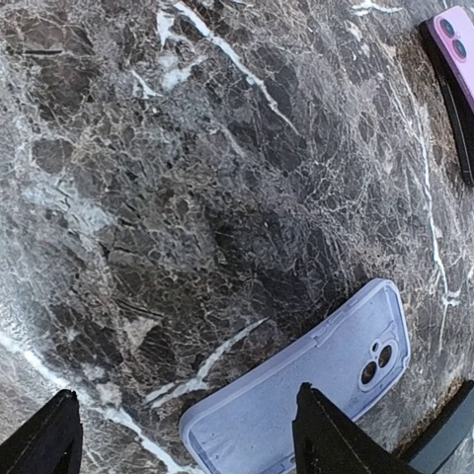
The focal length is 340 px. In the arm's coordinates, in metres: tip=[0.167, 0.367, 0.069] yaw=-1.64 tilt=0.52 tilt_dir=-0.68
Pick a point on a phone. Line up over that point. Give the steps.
Phone: pixel (353, 355)
Spot straight below the gripper: (150, 349)
Offset right in the image ≈ 0.118 m
Offset up in the image ≈ -0.022 m
Image right, in the arm's axes = (cos(yaw), sin(yaw)) = (cos(-1.64), sin(-1.64)) = (-0.069, -0.998)
Image up, in the arm's axes = (-sin(yaw), cos(yaw)) = (0.998, -0.069)
Move = offset right × image right + offset up × image up = 0.118 × (-0.069, -0.998) + (-0.022) × (0.998, -0.069) = (-0.030, -0.116) m
Goal = tip + move = (0.167, 0.367) + (-0.030, -0.116) = (0.137, 0.251) m
Distance to move = √((-0.030)² + (-0.116)²) = 0.120 m
Lined up already (within 0.02 m)? 0.120 ≥ 0.02, so no
